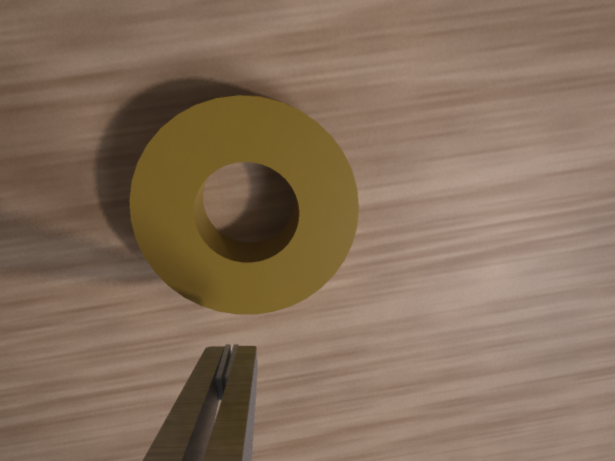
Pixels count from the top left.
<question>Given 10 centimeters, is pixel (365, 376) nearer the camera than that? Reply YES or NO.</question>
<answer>NO</answer>
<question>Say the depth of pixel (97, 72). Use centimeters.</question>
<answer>approx. 13.1 centimeters</answer>
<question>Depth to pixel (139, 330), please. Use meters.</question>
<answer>approx. 0.160 meters</answer>
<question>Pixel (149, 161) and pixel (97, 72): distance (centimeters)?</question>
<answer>approx. 3.6 centimeters</answer>
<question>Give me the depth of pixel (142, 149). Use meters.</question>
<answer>approx. 0.139 meters</answer>
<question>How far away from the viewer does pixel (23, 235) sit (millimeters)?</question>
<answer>approx. 145 millimeters</answer>
